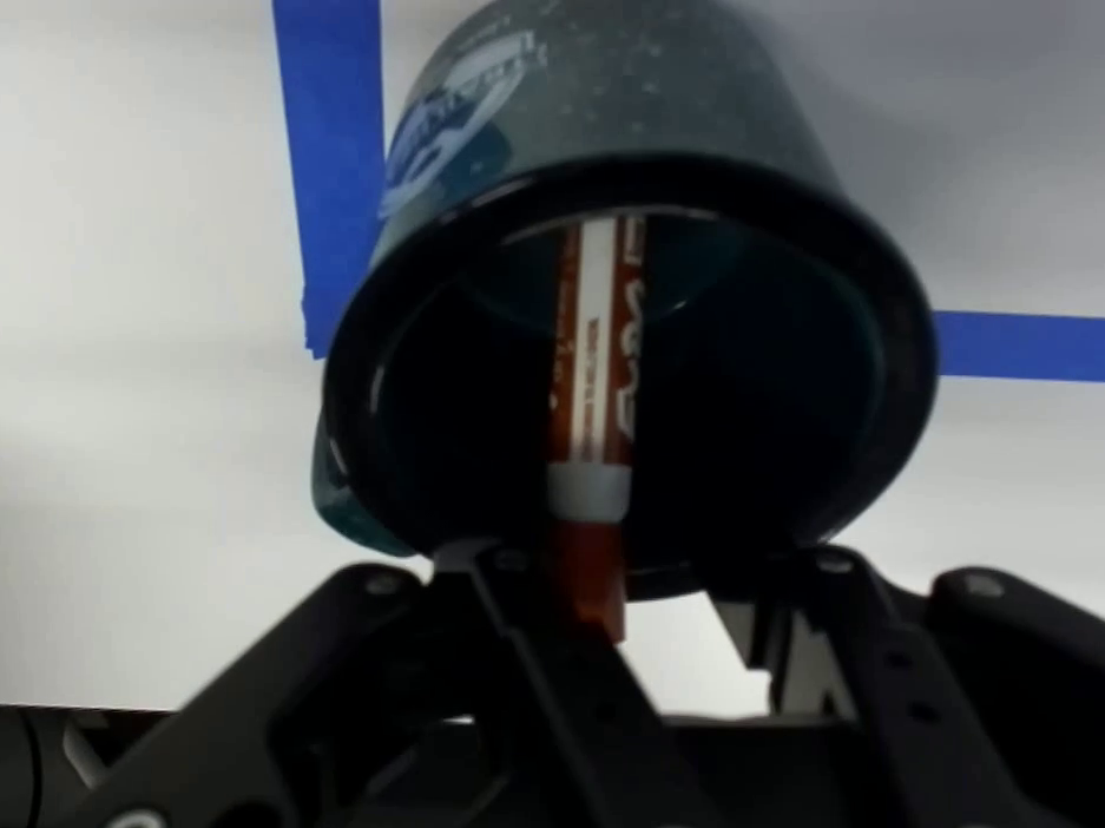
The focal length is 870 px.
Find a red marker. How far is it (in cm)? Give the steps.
Location: (591, 407)
Endpoints: (550, 424), (634, 429)
Apparent span = √((634 - 550)² + (429 - 424)²) = 84 px
Real span ≈ 1.6 cm
Depth = focal length · real span / apparent span = 870 · 1.6 / 84 = 16.6 cm
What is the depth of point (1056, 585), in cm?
33.4
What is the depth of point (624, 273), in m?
0.16
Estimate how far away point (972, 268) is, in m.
0.23
